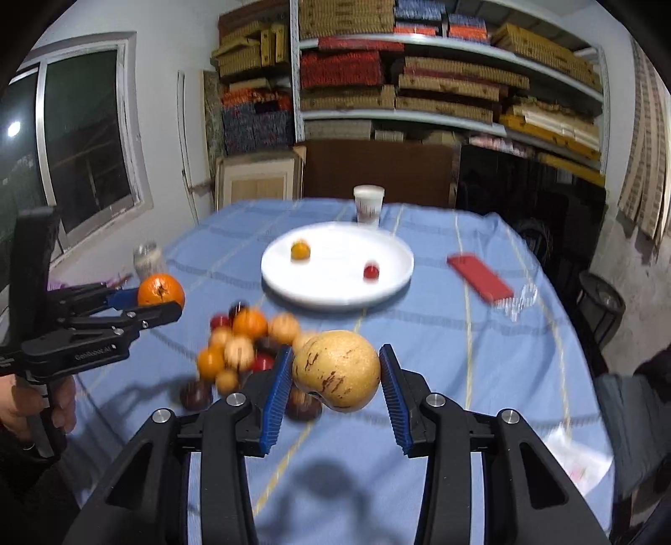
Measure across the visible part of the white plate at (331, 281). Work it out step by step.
Physical size ≈ 25.0 cm
Opposite edges: (261, 266), (413, 263)
Size in the image = √((413 − 261)² + (266 − 263)²) = 152 px
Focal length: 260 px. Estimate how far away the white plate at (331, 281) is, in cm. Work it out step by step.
Depth = focal length × physical size / size in the image = 260 × 25.0 / 152 = 42.8 cm
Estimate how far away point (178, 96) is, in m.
1.024
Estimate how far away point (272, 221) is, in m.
0.653
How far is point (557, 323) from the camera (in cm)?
28.6
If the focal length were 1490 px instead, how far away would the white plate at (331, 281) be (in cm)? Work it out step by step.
Depth = focal length × physical size / size in the image = 1490 × 25.0 / 152 = 245.1 cm
